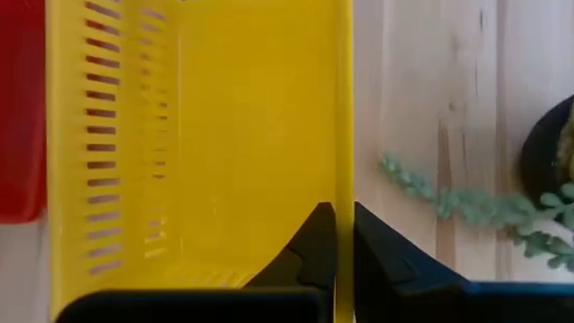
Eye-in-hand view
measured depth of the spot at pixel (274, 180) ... 7 inches
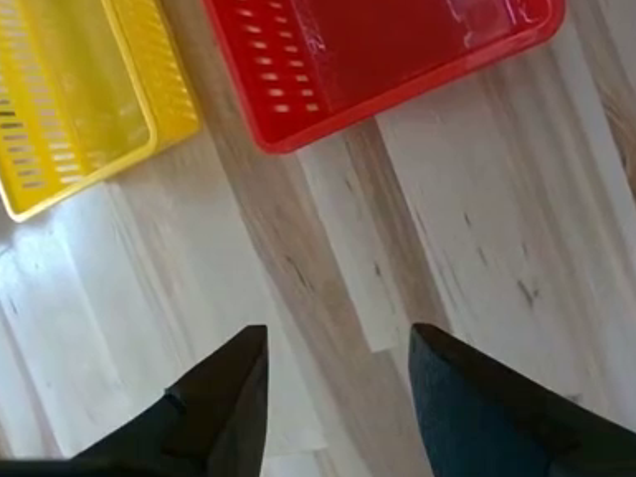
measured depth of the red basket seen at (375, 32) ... 10 inches
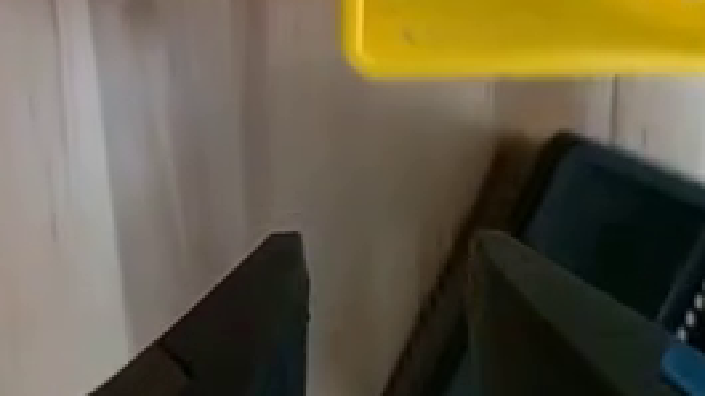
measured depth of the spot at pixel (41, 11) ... 10 inches
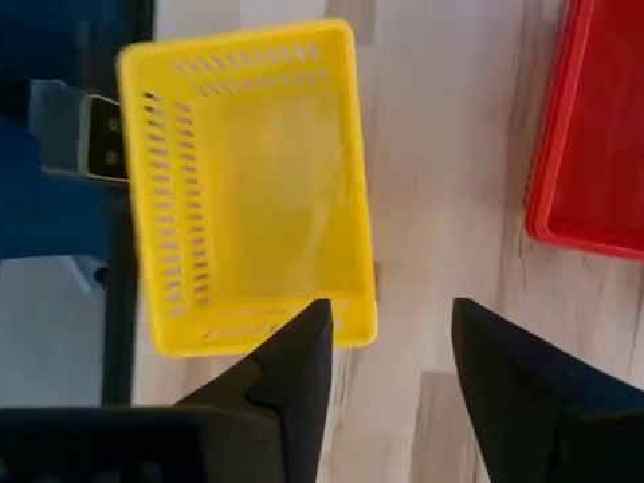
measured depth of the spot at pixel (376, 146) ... 10 inches
